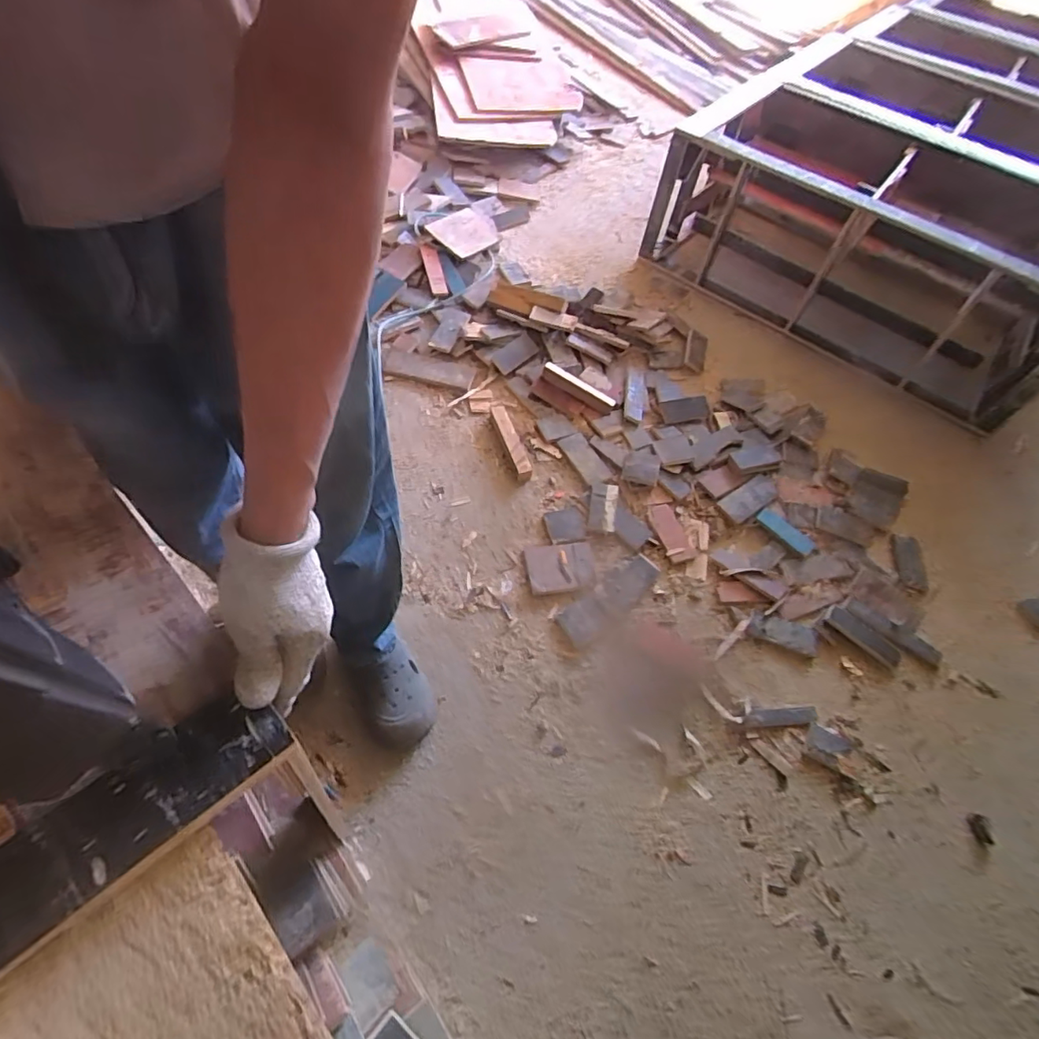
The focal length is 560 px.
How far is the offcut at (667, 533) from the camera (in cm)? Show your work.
Edges: (657, 504), (688, 554)
Actual span ≈ 13.4 cm
Span in the image = sqrt((688 - 657)^2 + (554 - 504)^2) = 59 px
Distance from the camera = focal length * actual span / span in the image = 560 * 13.4 / 59 = 127.2 cm
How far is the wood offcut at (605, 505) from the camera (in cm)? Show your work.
Edges: (605, 483), (601, 534)
Actual span ≈ 11.8 cm
Span in the image = sqrt((605 - 601)^2 + (534 - 483)^2) = 51 px
Distance from the camera = focal length * actual span / span in the image = 560 * 11.8 / 51 = 129.6 cm
